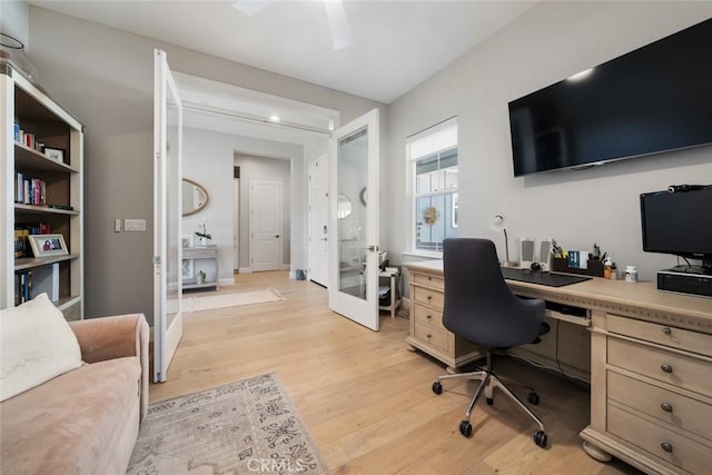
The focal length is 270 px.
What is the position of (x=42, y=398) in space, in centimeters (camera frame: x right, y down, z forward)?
(-113, 58, 98)

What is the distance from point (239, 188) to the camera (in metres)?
6.25

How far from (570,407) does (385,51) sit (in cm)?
328

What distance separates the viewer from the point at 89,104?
2418mm

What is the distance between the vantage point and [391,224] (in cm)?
387

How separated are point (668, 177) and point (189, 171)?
597 cm

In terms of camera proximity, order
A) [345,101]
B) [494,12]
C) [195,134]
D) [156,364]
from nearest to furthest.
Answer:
1. [156,364]
2. [494,12]
3. [345,101]
4. [195,134]

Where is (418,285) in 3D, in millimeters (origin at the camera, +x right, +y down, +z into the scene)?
(550, 419, 2383)

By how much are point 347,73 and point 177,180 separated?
7.15 feet

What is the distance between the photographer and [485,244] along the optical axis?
58.3 inches

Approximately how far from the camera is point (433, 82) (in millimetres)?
3160

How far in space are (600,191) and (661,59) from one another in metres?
0.75

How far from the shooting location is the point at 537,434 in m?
1.37

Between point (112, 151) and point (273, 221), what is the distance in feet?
13.5

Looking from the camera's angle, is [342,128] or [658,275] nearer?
[658,275]

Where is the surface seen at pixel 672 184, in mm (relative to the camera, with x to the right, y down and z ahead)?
(1797, -303, 1545)

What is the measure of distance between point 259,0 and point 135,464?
255 centimetres

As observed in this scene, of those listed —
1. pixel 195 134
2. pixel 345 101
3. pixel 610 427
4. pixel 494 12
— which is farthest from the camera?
pixel 195 134

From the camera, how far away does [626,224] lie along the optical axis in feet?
5.65

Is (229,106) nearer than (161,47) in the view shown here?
No

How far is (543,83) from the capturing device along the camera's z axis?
6.98 ft

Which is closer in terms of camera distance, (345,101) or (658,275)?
(658,275)

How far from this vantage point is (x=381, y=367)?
2.13 m
